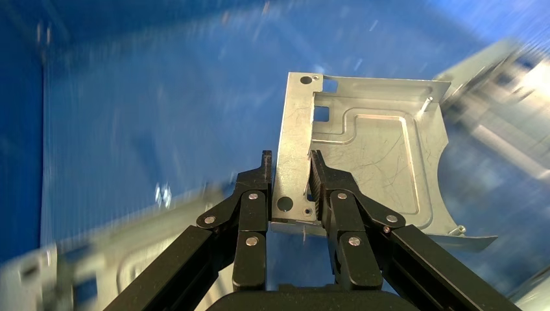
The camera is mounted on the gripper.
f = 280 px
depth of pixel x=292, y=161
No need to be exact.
16 cm
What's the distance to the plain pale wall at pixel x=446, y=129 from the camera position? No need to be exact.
No plain pale wall in view, so I can't say.
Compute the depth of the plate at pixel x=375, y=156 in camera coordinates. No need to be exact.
19 cm
